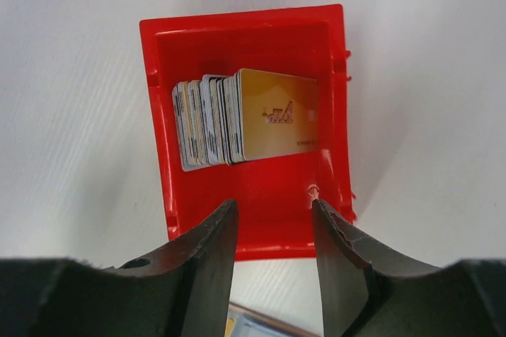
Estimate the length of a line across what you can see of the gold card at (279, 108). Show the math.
Actual size ≈ 5.9 cm
Edges: (277, 73), (283, 155)
Size in pixels = √((283 - 277)² + (155 - 73)²) = 82 px
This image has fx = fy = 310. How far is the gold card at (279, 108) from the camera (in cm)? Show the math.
Distance from the camera = focal length · actual size / size in pixels = 310 · 5.9 / 82 = 22.3 cm
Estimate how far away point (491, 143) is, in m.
0.264
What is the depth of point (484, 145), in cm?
26.5
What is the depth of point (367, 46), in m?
0.252
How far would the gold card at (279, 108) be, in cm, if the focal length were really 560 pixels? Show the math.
Distance from the camera = focal length · actual size / size in pixels = 560 · 5.9 / 82 = 40.3 cm
